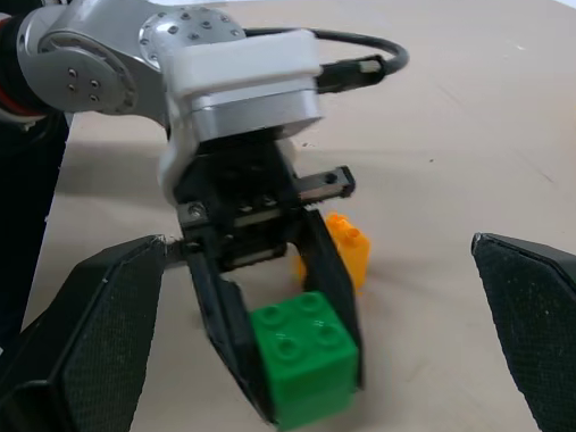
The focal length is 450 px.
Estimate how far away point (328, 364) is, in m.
0.153
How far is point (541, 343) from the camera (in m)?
0.077
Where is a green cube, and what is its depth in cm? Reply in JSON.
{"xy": [309, 351], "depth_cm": 15.6}
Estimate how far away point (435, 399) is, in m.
0.222
